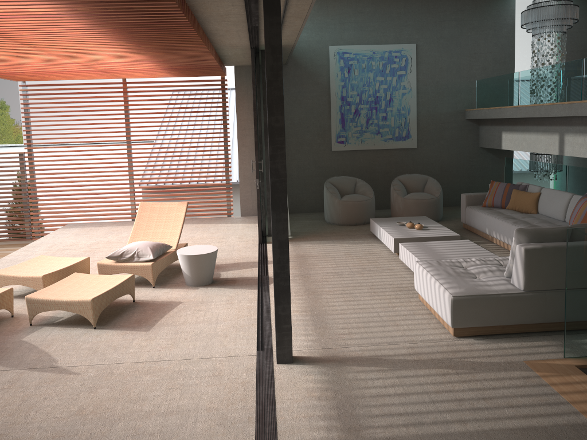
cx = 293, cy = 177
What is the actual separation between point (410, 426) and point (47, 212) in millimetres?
8914

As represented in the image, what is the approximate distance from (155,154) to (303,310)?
1030cm

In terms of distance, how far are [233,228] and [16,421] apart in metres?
5.83

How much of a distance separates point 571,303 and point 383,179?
260 inches

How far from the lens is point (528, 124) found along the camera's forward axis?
330 inches

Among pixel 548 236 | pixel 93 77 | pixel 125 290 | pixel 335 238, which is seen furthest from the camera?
pixel 93 77

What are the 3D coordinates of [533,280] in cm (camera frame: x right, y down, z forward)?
(195, 83, 411)

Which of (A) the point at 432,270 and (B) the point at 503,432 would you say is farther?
(A) the point at 432,270

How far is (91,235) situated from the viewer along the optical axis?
882cm

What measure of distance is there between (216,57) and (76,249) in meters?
3.66

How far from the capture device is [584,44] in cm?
1023

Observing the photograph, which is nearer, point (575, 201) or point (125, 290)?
point (125, 290)

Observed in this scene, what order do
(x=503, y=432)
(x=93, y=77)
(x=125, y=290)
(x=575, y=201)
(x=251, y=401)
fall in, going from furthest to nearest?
1. (x=93, y=77)
2. (x=575, y=201)
3. (x=125, y=290)
4. (x=251, y=401)
5. (x=503, y=432)

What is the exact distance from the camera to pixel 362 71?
9.97 meters

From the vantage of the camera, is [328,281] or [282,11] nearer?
[282,11]

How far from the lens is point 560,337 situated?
411 cm

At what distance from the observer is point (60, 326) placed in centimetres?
473

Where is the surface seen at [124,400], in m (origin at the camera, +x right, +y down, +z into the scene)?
(-1.13, 1.50, 3.40)

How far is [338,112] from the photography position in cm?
1002

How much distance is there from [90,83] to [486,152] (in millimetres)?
7971

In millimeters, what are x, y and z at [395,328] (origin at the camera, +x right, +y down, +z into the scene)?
(887, 1310, 4392)

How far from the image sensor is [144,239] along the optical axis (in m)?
6.54

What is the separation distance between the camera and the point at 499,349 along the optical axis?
3935 millimetres
